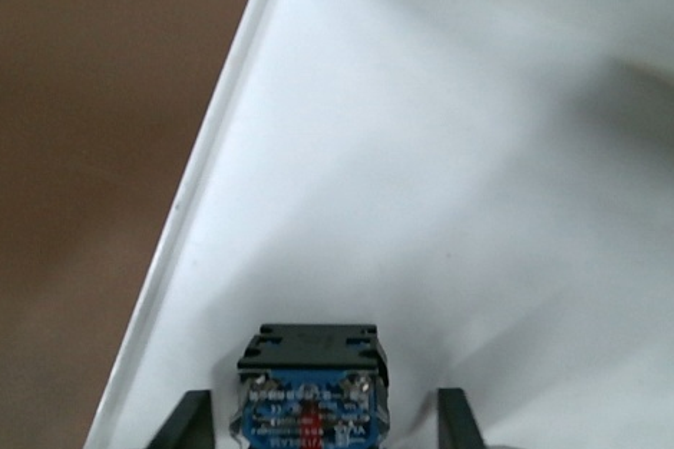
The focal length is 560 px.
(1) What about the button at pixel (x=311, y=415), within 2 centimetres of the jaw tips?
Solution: nope
